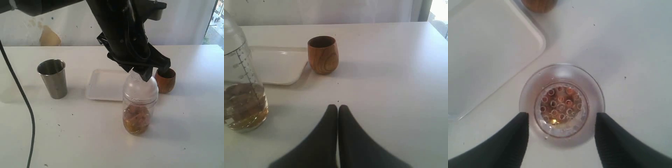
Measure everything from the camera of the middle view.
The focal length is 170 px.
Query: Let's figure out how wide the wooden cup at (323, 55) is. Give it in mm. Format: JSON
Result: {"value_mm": 73}
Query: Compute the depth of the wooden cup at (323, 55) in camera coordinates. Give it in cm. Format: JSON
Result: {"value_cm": 38.9}
